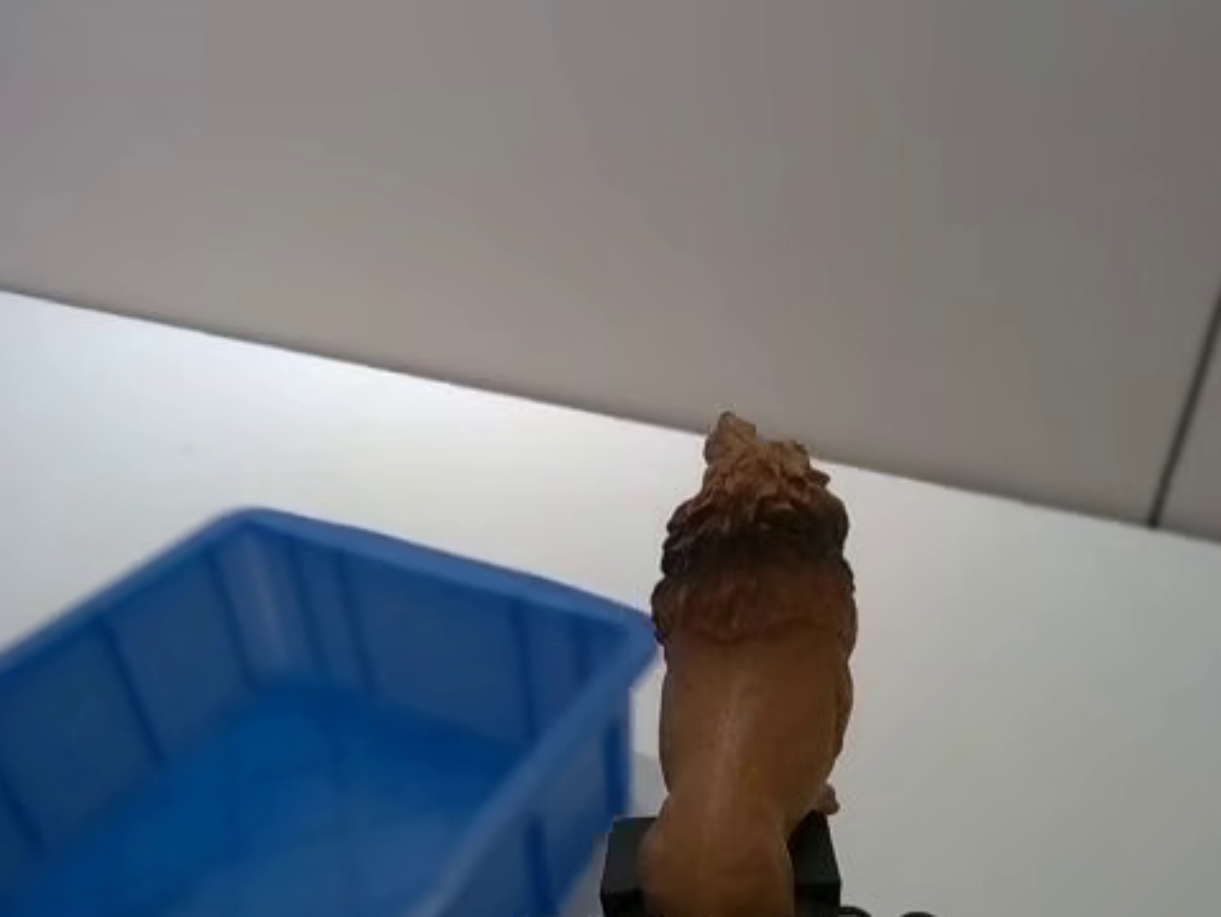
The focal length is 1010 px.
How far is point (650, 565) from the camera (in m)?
0.476
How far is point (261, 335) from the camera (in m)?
0.693
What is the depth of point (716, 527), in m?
0.165
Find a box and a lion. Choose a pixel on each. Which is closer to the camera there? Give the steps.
Box: at (264, 818), depth ≈ 33.9 cm
Lion: at (747, 693), depth ≈ 15.9 cm
Depths: 15.9 < 33.9
Answer: lion
